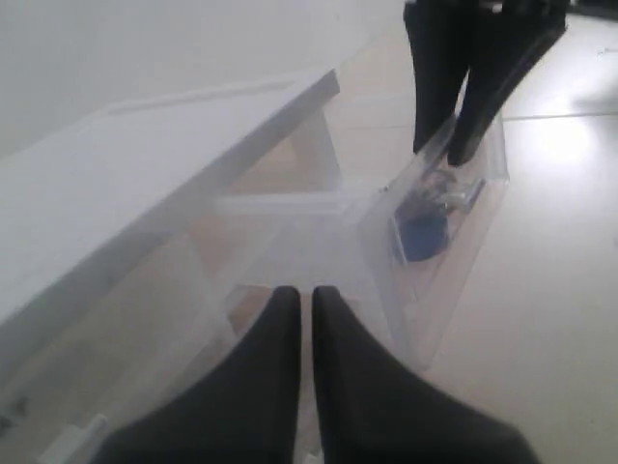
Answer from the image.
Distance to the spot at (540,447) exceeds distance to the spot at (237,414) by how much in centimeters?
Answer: 23.0 centimeters
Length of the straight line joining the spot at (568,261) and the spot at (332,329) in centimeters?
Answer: 40.0 centimeters
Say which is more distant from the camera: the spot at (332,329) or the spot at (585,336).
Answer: the spot at (585,336)
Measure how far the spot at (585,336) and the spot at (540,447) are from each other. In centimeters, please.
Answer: 10.0 centimeters
